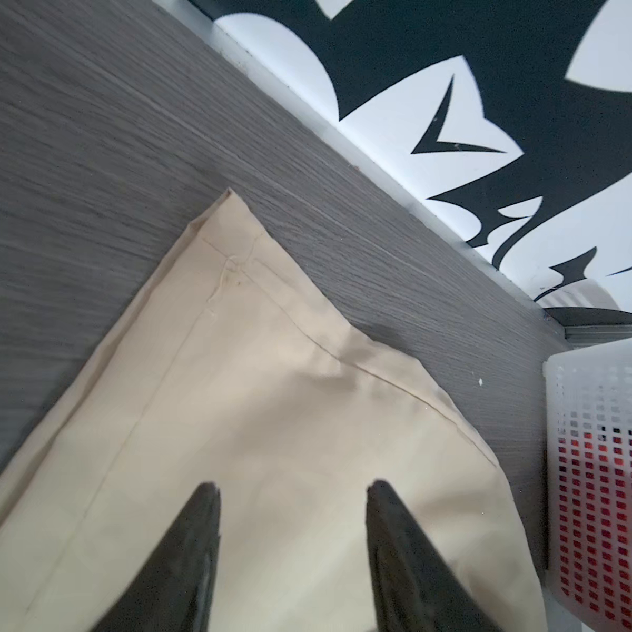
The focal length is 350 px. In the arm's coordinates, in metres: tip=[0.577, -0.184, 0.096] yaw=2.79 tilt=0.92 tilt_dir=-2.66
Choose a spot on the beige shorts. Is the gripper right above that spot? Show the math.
Beige shorts: pixel (234, 387)
Where the gripper would land: (173, 460)
Offset right in the picture ≈ 0.028 m
Offset up in the picture ≈ 0.026 m
Picture right, in the arm's axes = (cos(yaw), sin(yaw)) = (cos(2.79), sin(2.79)) = (-0.939, 0.344)
Picture up, in the arm's axes = (-sin(yaw), cos(yaw)) = (-0.344, -0.939)
Move = offset right × picture right + offset up × picture up = 0.028 × (-0.939, 0.344) + 0.026 × (-0.344, -0.939) = (-0.035, -0.015) m
Target = tip + move = (0.577, -0.184) + (-0.035, -0.015) = (0.542, -0.199) m
Distance to move = √((-0.035)² + (-0.015)²) = 0.038 m
Lined up (within 0.02 m)? 0.038 ≥ 0.02, so no
